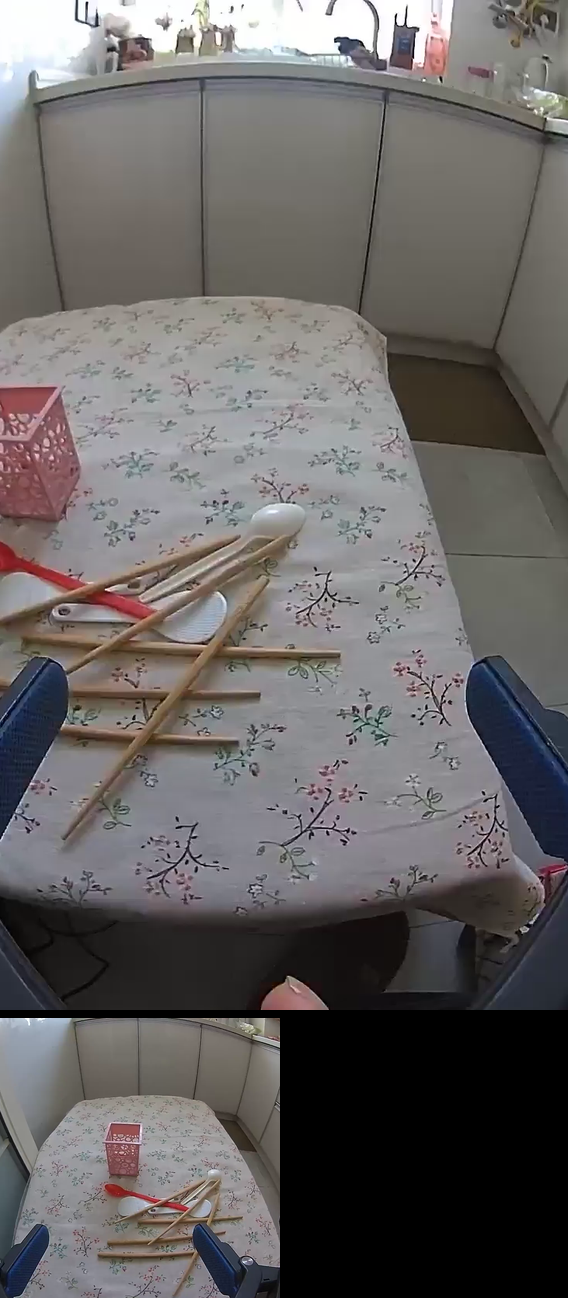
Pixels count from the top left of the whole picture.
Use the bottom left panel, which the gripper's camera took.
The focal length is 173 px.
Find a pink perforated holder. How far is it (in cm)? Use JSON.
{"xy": [124, 1152], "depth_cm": 36.4}
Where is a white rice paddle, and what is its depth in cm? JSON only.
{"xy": [129, 1205], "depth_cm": 35.1}
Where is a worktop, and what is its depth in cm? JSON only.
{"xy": [177, 1124], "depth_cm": 56.5}
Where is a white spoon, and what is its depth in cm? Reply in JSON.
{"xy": [213, 1174], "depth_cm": 39.3}
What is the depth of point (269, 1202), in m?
0.670
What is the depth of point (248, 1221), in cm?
30.7
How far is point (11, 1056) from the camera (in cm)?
38.5
